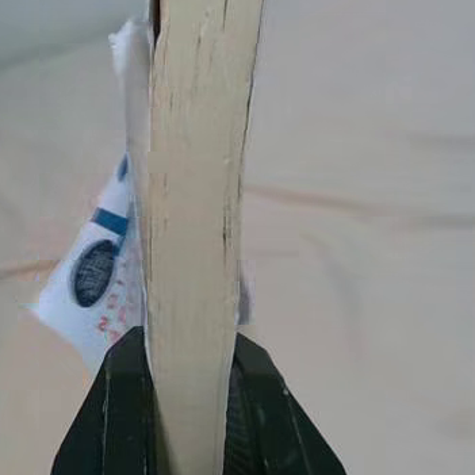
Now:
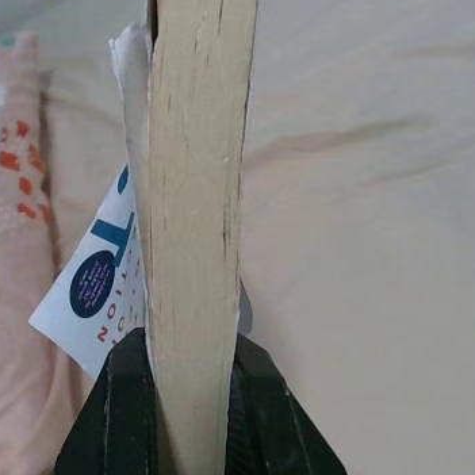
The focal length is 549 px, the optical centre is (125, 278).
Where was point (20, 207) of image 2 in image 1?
out of view
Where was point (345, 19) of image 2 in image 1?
hidden
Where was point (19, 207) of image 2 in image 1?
out of view
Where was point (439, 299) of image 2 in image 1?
hidden
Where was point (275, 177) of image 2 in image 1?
hidden
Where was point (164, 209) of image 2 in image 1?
moved
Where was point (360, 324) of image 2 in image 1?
hidden
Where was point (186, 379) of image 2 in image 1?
moved
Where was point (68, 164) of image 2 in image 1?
out of view
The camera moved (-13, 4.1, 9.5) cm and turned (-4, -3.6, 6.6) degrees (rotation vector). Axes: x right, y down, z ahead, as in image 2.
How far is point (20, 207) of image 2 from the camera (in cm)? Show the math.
Match in image 1: out of view, so can't triangulate
Estimated depth ≈ 55.4 cm
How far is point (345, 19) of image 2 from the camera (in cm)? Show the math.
Match in image 1: hidden, so can't triangulate
Estimated depth ≈ 54.1 cm
